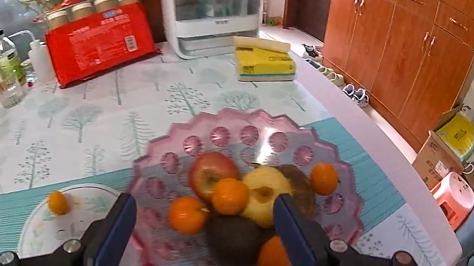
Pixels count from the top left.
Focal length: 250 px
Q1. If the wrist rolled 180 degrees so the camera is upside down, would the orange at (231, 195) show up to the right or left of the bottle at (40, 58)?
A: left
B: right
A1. A

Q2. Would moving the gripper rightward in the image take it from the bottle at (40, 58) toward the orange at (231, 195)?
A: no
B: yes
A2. B

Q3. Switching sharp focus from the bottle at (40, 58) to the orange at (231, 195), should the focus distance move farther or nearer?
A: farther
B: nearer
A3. B

